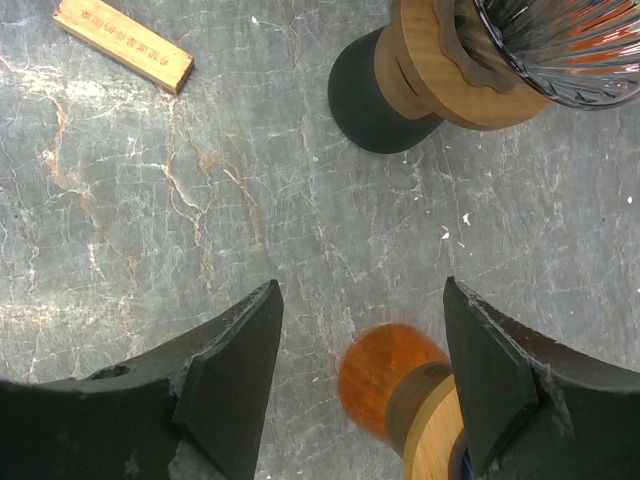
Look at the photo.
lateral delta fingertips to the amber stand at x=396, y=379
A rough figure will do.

It comes to 2 cm right.

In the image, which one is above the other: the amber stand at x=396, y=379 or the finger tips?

The finger tips appear above the amber stand at x=396, y=379 in the image.

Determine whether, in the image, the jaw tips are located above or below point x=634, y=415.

The jaw tips appear above point x=634, y=415 in the image.

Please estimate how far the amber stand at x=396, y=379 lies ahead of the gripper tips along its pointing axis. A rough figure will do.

3 cm forward.

